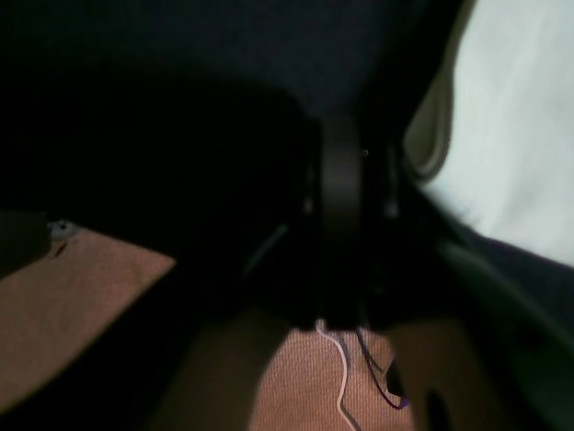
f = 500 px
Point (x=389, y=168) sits 9 centimeters from the camera.
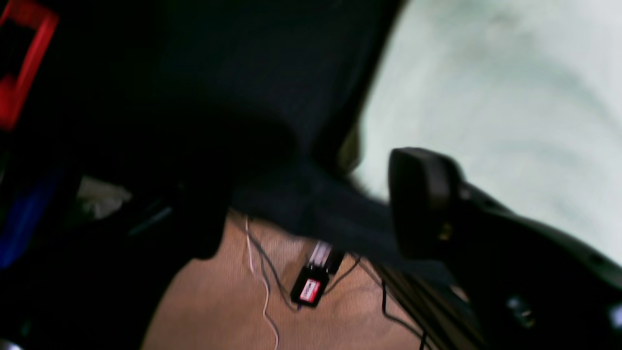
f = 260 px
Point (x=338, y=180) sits 15 centimeters from the camera.
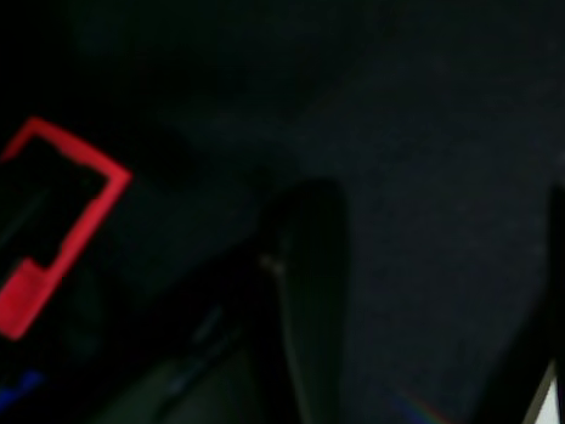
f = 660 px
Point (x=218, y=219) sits 21 centimeters from the camera.
